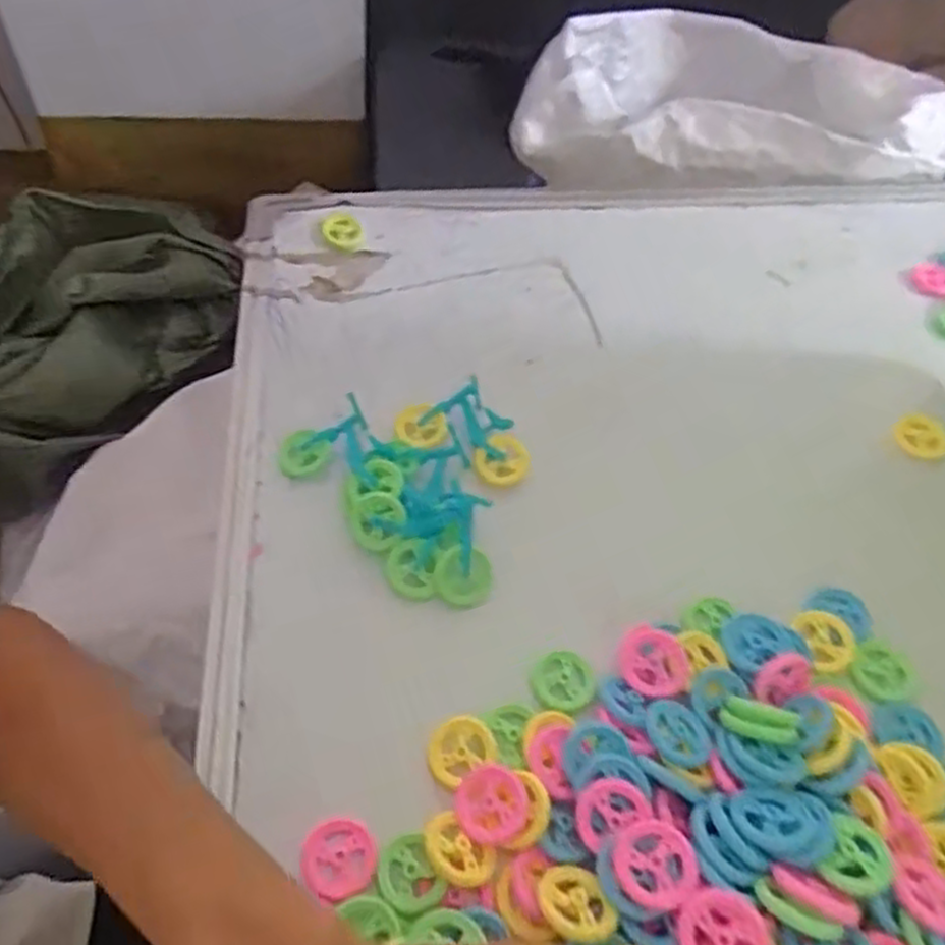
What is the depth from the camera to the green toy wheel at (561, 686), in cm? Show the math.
Edge pixels: (529, 682), (594, 682)
Actual size across the view ≈ 3.1 cm
Size in the image = 594 - 529 = 65 px
Focal length ≈ 790 px
Distance = focal length × actual size / size in the image = 790 × 3.1 / 65 = 37.7 cm
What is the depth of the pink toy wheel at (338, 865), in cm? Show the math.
Edge pixels: (336, 816), (336, 904)
Actual size across the view ≈ 3.6 cm
Size in the image = 904 - 816 = 88 px
Distance = focal length × actual size / size in the image = 790 × 3.6 / 88 = 32.3 cm
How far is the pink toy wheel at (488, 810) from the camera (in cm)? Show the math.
Edge pixels: (492, 762), (493, 847)
Actual size across the view ≈ 3.5 cm
Size in the image = √((493 - 492)² + (847 - 762)²) = 85 px
Distance = focal length × actual size / size in the image = 790 × 3.5 / 85 = 32.5 cm
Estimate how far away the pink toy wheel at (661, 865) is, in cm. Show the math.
Edge pixels: (654, 818), (654, 912)
Actual size across the view ≈ 3.5 cm
Size in the image = 912 - 818 = 94 px
Distance = focal length × actual size / size in the image = 790 × 3.5 / 94 = 29.4 cm
